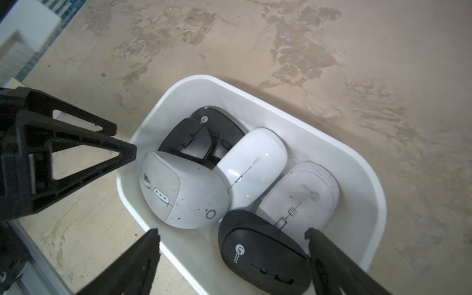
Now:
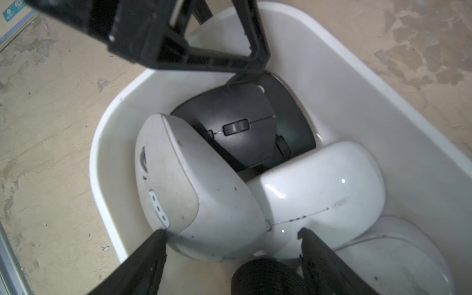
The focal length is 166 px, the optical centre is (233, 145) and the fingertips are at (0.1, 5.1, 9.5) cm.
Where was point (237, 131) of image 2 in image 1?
[189, 142]
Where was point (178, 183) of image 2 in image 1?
[166, 173]
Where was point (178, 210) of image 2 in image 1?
[170, 187]
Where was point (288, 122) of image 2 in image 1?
[225, 130]
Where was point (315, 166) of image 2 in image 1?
[239, 147]
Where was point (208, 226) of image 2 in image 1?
[188, 188]
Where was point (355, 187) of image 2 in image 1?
[262, 150]
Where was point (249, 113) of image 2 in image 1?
[191, 131]
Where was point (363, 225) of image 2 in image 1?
[275, 169]
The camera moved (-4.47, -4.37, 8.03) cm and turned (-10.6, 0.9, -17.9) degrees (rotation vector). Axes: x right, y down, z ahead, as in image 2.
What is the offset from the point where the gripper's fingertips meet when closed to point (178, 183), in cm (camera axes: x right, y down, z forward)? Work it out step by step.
Match in image 1: (166, 173)
Lens distortion: small
Without the rotation = (166, 173) rotated by (10.6, -0.9, 17.9) degrees = (163, 120)
Disparity in y = 120 − 183 = -63 px
Pixels from centre = 120 − 145 = -25 px
Depth = (focal length × move down − pixels from centre × move ahead) / disparity = (166 × (-4.37) − (-25) × 8.03) / (-63) = (-725.42 − (-200.75)) / (-63) = -524.67 / (-63) = 8.3 cm
Right of the camera = (x − centre x) × depth / focal length = (178 − 233) × 8.3 / 166 = -2.8 cm
Down from the camera = (y − centre y) × depth / focal length = (183 − 145) × 8.3 / 166 = 1.9 cm
Offset = (right, down, depth) − fingertips = (-2.8, 1.9, 8.3) − (0.1, 5.1, 9.5) = (-2.9, -3.2, -1.2) cm
Is that point where the fingertips would close? no
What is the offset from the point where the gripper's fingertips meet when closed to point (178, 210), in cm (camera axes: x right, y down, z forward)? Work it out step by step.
Match in image 1: (170, 187)
Lens distortion: small
Without the rotation = (170, 187) rotated by (10.6, -0.9, 17.9) degrees = (163, 135)
Disparity in y = 135 − 210 = -75 px
Pixels from centre = 135 − 145 = -10 px
Depth = (focal length × move down − pixels from centre × move ahead) / disparity = (166 × (-4.37) − (-10) × 8.03) / (-75) = (-725.42 − (-80.3)) / (-75) = -645.12 / (-75) = 8.6 cm
Right of the camera ≈ -2.9 cm
Down from the camera ≈ 3.1 cm
Offset = (right, down, depth) − fingertips = (-2.9, 3.1, 8.6) − (0.1, 5.1, 9.5) = (-3.0, -2.0, -0.9) cm
Is that point where the fingertips would close? no
